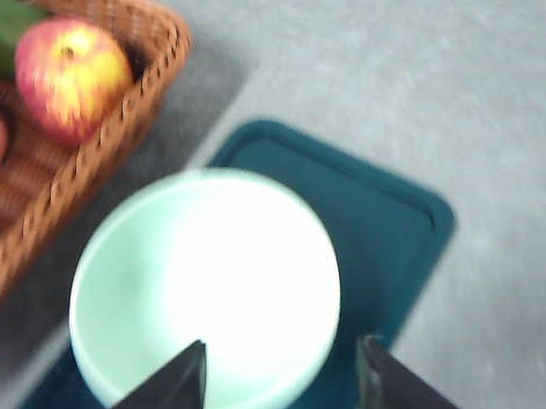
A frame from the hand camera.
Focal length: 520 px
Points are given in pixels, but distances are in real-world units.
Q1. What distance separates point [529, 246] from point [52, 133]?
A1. From point [529, 246] to point [52, 133] it is 302 mm.

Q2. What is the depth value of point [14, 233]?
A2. Point [14, 233] is at a depth of 280 mm.

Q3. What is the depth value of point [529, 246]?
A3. The camera's distance to point [529, 246] comes out to 317 mm.

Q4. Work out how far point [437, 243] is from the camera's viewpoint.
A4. Measured from the camera, point [437, 243] is 316 mm away.

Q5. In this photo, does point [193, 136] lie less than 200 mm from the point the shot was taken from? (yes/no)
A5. No.

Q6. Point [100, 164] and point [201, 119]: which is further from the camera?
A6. Between point [100, 164] and point [201, 119], the one lying at greater depth is point [201, 119].

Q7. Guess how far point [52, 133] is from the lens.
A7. Point [52, 133] sits 333 mm from the camera.

